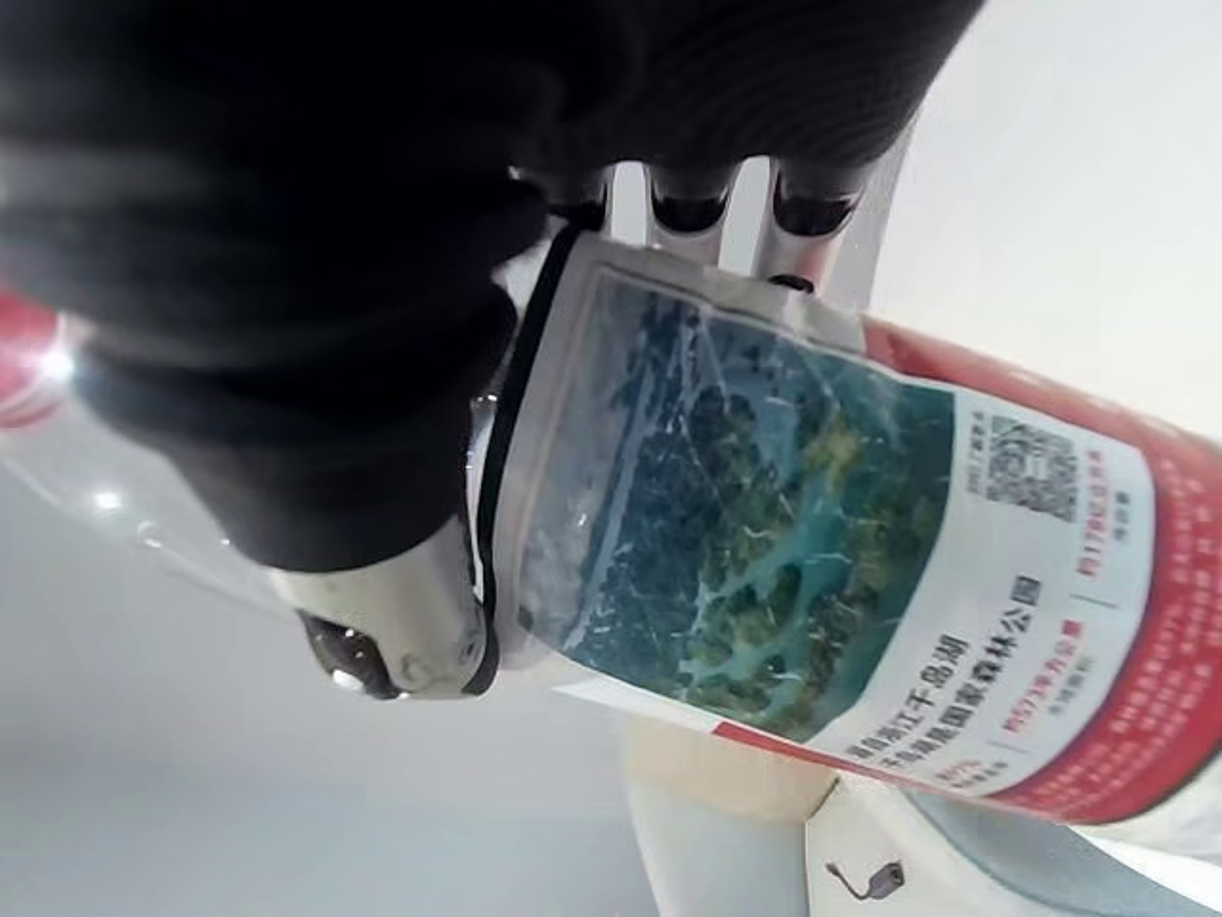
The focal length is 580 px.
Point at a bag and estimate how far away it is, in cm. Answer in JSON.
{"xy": [816, 533], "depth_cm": 8.5}
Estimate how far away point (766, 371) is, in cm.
8.3
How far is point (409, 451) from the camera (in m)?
0.060
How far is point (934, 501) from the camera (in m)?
0.085
